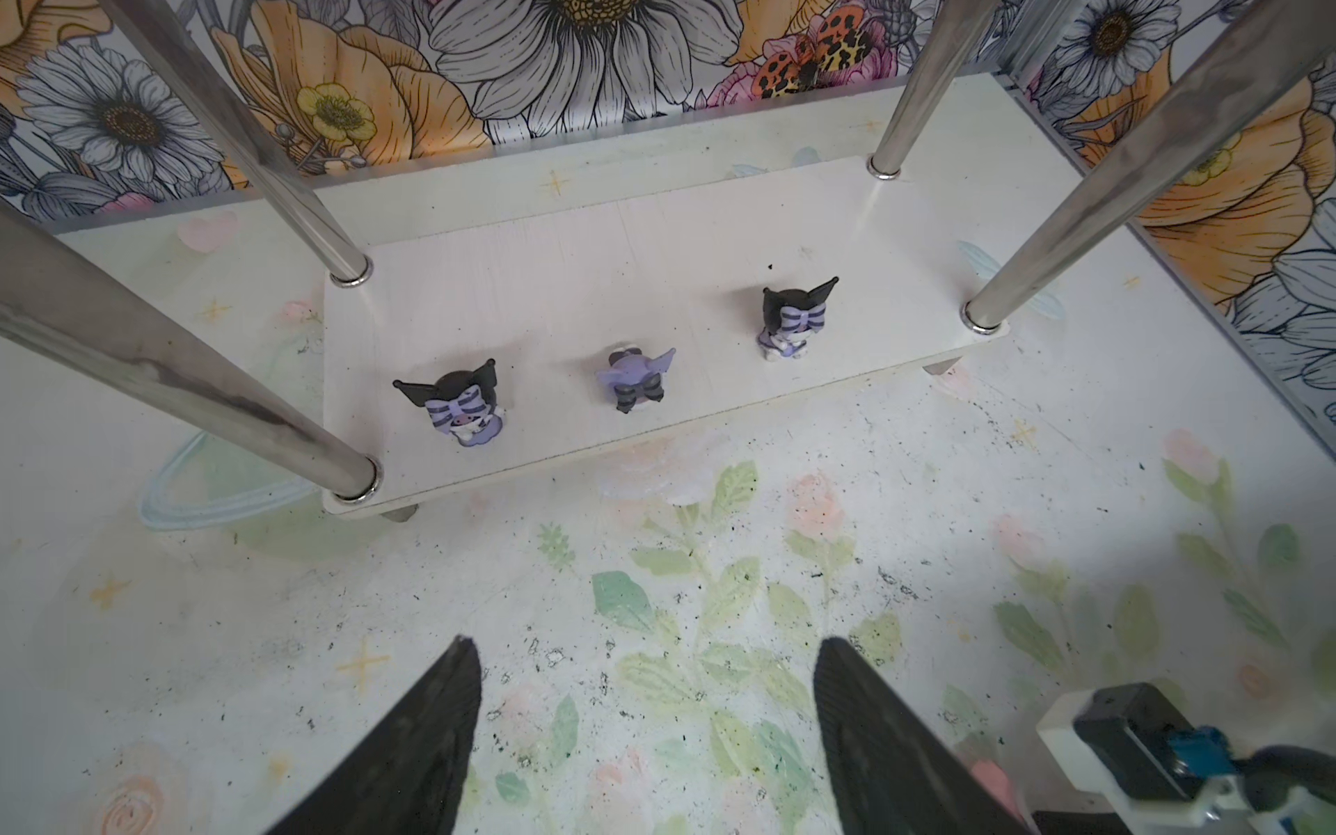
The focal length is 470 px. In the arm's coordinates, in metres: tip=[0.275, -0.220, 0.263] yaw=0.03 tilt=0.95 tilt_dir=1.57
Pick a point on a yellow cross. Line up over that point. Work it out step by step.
Yellow cross: pixel (359, 662)
Where the gripper would land: (631, 667)
Offset right in the picture ≈ -0.180 m
Offset up in the picture ≈ 0.003 m
Picture right, in the arm's axes = (cos(yaw), sin(yaw)) = (cos(0.03), sin(0.03)) = (1.000, 0.030)
Picture up, in the arm's axes = (-sin(yaw), cos(yaw)) = (-0.030, 1.000)
Move = offset right * picture right + offset up * picture up = -0.180 * (1.000, 0.030) + 0.003 * (-0.030, 1.000) = (-0.180, -0.002) m
Goal = tip + move = (0.275, -0.220) + (-0.180, -0.002) = (0.095, -0.222) m
Distance to move = sqrt((-0.180)^2 + (-0.002)^2) = 0.180 m
Lined up before the move (within 0.02 m)? 0.180 >= 0.02, so no
